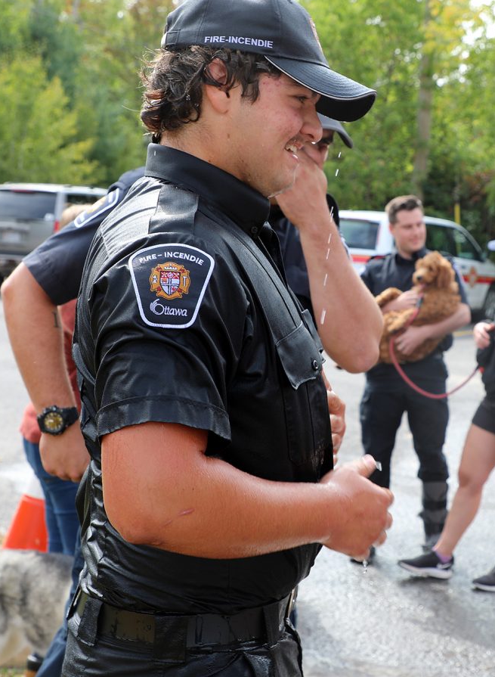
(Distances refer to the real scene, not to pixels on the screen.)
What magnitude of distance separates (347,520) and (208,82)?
0.83 m

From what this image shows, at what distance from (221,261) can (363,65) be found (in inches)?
913

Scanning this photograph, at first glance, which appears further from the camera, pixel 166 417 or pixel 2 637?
pixel 2 637

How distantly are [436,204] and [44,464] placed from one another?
22211 millimetres

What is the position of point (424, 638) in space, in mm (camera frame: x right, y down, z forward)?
(845, 1431, 4252)

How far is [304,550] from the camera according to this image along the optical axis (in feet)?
5.68

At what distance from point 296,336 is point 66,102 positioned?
29339 mm

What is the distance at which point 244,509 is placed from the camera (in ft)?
4.73

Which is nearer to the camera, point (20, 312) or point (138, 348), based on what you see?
point (138, 348)

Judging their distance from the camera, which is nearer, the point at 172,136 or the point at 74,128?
the point at 172,136

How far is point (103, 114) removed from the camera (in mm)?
32919

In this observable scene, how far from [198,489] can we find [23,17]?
114ft

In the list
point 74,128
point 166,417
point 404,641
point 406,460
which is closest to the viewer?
point 166,417

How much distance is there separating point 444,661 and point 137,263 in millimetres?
3250

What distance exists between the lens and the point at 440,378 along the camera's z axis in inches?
212

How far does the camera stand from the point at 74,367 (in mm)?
3124

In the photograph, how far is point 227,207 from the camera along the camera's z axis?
5.48 feet

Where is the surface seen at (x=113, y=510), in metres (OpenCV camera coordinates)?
(-0.21, 0.27, 1.41)

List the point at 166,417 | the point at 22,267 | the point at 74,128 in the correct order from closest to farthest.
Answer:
the point at 166,417 < the point at 22,267 < the point at 74,128

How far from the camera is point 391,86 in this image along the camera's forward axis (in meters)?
23.9

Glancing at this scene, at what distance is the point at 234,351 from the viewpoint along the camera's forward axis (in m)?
1.45

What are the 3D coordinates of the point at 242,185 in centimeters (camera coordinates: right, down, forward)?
(-1, -29, 168)

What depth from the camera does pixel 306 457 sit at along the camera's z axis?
1.64 meters
